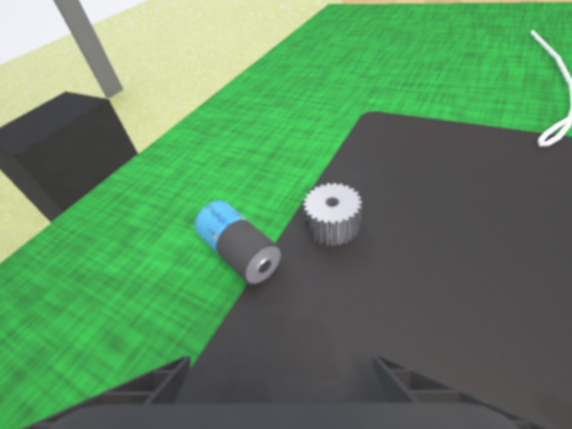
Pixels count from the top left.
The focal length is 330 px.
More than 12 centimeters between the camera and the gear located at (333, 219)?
Yes

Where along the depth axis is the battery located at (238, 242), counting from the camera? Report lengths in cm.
16.9 centimeters

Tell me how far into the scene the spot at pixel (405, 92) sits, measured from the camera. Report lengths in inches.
12.1 inches

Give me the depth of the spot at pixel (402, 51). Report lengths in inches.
14.6 inches

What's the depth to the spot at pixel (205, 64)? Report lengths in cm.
259.5 centimeters

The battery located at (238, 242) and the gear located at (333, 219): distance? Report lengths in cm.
5.3 centimeters

